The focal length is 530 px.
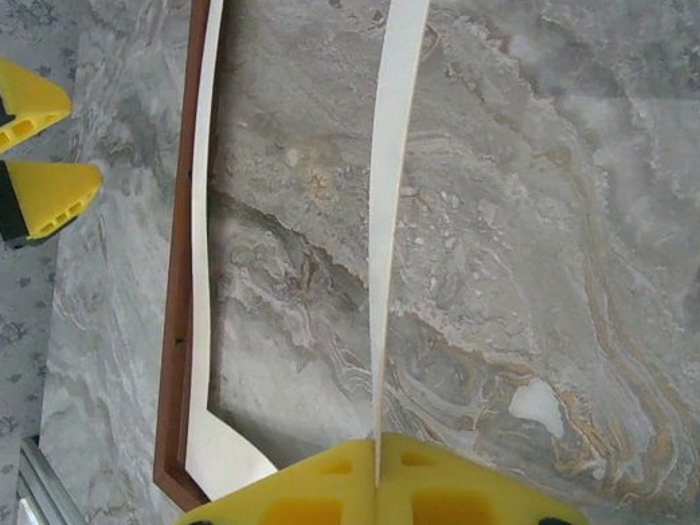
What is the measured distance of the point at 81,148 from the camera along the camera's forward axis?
1.676ft

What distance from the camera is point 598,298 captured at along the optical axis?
174 millimetres

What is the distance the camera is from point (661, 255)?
161mm

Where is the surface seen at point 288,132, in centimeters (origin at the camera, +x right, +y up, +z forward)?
(-3.4, 7.2, 29.2)

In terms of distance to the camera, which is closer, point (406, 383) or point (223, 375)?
point (406, 383)

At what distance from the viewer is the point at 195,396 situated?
1.151 ft

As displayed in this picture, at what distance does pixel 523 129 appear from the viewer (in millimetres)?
195

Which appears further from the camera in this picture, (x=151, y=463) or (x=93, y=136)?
(x=93, y=136)

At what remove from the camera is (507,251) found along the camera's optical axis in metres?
0.198

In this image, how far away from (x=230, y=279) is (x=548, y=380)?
0.207 meters

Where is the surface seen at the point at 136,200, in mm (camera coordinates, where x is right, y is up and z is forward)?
(-170, 49, 425)

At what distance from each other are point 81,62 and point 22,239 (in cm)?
23.7

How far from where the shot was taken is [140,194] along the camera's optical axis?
421 millimetres

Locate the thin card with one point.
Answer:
(390, 210)

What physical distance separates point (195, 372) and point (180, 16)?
0.826ft

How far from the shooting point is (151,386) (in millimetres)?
404

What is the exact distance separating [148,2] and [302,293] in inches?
11.43

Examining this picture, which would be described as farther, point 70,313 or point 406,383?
point 70,313
